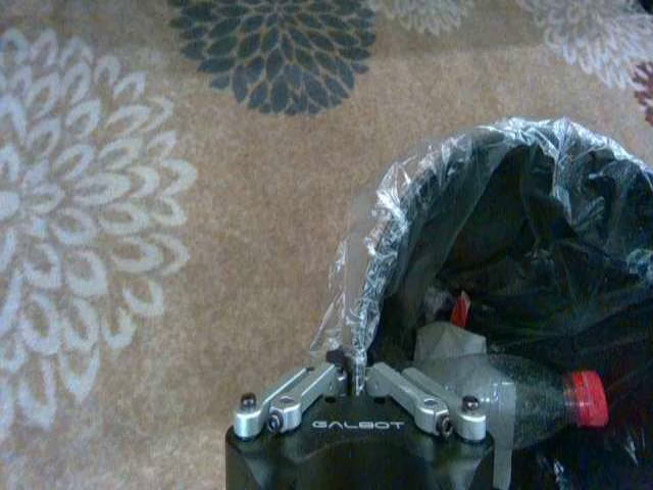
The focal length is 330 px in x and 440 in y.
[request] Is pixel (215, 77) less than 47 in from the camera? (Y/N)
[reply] Y.
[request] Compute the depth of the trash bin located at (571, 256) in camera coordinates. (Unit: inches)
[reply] Roughly 8.5 in.
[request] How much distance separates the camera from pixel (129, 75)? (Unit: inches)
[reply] Roughly 19.9 in.
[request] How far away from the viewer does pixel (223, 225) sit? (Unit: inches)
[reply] Roughly 18.3 in.
